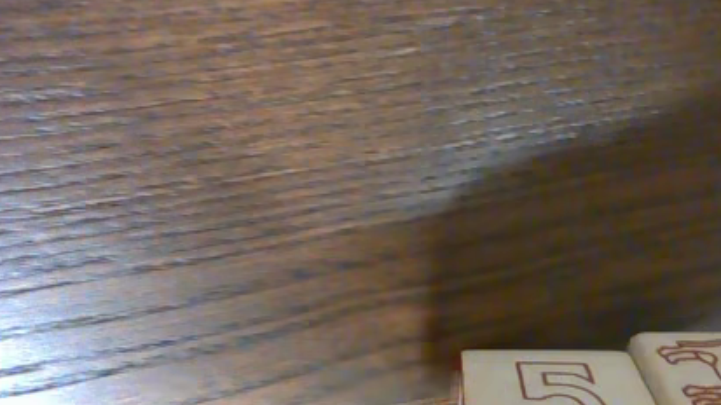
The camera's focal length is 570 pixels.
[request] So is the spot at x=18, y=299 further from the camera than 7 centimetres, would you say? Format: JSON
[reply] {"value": true}
